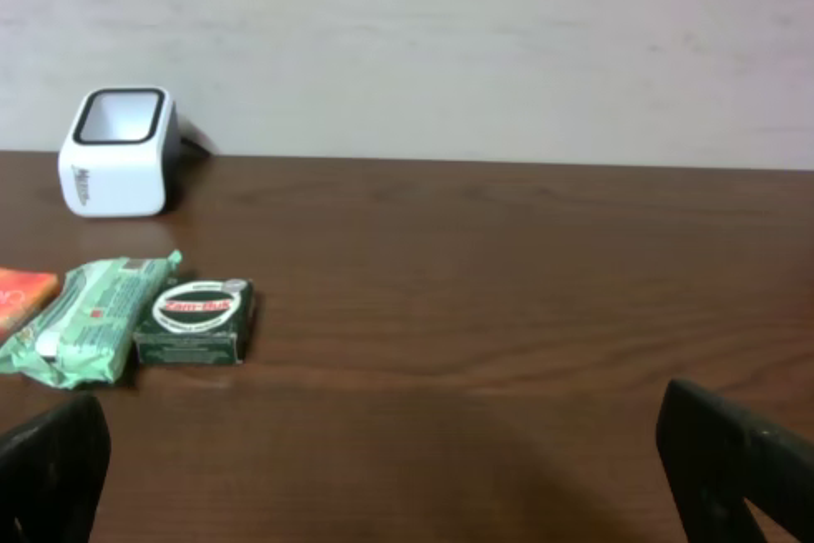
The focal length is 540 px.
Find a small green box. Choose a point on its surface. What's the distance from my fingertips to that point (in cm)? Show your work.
Where the fingertips would meet: pixel (372, 439), depth ≈ 9.5 cm
Small green box: pixel (191, 332), depth ≈ 32.2 cm
Ahead = object depth - fingertip depth = 32.2 - 9.5 = 22.7 cm
Right of the fingertips ≈ -10.9 cm
Down from the fingertips ≈ 2.0 cm
Distance = sqrt(ahead^2 + right^2 + down^2) = sqrt(22.7^2 + (-10.9)^2 + 2.0^2) = 25.3 cm
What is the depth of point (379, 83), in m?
0.572
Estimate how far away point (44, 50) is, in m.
0.560
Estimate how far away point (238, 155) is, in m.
0.617
